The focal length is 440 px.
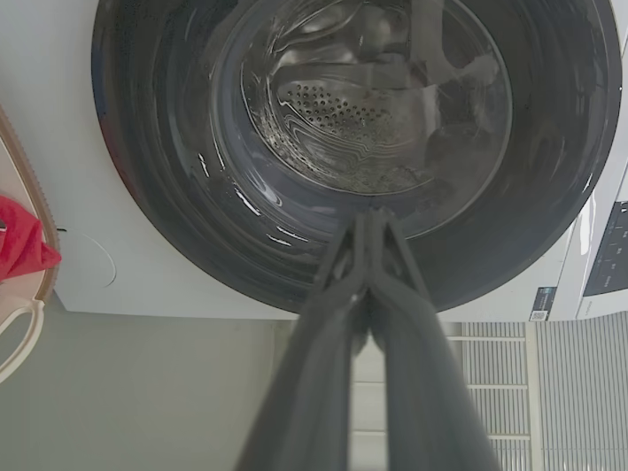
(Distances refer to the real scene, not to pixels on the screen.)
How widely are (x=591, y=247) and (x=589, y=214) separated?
5.5cm

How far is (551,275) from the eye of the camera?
0.53 m

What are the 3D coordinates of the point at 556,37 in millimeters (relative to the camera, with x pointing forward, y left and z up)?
(335, -209, 172)

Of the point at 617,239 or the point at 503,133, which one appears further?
the point at 617,239

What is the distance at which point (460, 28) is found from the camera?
0.38 meters

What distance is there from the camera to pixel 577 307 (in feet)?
1.86

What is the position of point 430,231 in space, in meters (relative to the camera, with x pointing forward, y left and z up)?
(0.502, -0.135, 0.004)

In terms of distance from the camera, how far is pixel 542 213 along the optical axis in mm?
429

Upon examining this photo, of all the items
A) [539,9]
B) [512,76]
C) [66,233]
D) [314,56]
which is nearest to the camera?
[539,9]

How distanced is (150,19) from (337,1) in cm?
16.9

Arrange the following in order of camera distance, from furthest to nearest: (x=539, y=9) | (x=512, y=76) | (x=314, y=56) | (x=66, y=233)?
(x=66, y=233) > (x=314, y=56) > (x=512, y=76) > (x=539, y=9)

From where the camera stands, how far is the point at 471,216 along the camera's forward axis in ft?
1.55

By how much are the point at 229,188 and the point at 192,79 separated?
0.412 ft

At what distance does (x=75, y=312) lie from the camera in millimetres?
786

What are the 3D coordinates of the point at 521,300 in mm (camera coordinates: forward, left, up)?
(566, -279, -90)

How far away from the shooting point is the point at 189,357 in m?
1.18

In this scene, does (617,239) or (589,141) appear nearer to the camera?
(589,141)

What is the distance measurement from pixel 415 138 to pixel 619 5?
235mm

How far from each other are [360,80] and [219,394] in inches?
45.12

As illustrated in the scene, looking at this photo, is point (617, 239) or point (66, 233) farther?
point (66, 233)

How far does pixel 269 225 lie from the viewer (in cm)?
52.8

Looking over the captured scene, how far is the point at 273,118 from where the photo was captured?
50.4 cm

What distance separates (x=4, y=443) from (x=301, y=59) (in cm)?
64.6
